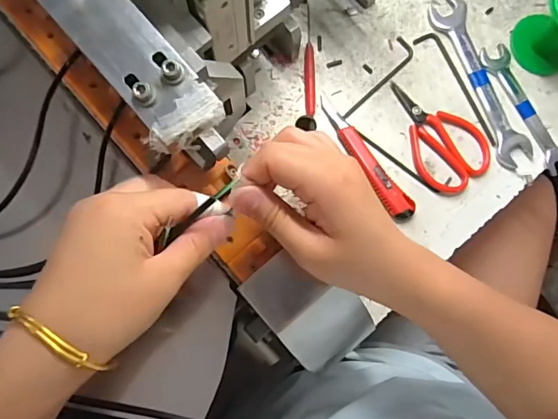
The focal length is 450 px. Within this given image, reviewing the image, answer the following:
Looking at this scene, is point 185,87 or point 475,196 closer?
point 185,87

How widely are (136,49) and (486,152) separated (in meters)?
0.37

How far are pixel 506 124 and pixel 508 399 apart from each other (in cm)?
29.3

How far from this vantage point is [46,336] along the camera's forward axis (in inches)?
7.75

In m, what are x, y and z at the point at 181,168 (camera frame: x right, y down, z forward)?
(-0.070, -0.029, 0.323)

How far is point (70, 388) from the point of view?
0.660 feet

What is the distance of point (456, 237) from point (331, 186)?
26.8 cm

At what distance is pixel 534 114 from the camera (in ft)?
1.57

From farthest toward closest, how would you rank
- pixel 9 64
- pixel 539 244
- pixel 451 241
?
pixel 539 244 > pixel 451 241 > pixel 9 64

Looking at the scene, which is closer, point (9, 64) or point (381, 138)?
point (9, 64)

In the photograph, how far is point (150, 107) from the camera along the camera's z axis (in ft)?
0.83

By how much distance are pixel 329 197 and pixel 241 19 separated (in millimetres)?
176

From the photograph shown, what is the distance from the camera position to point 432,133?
47.0cm

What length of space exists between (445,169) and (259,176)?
28.4 centimetres

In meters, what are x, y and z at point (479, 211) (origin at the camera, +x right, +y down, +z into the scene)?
(0.208, 0.003, 0.460)

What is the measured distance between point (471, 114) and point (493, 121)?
25mm

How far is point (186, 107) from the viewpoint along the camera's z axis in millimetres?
251

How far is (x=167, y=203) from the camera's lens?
9.44 inches

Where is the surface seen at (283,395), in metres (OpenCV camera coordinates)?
(0.005, 0.173, 0.407)

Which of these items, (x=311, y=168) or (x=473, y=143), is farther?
(x=473, y=143)

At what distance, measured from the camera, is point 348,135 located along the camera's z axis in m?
0.47

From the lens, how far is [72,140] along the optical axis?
351 millimetres

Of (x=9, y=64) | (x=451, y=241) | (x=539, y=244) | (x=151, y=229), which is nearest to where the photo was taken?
(x=151, y=229)
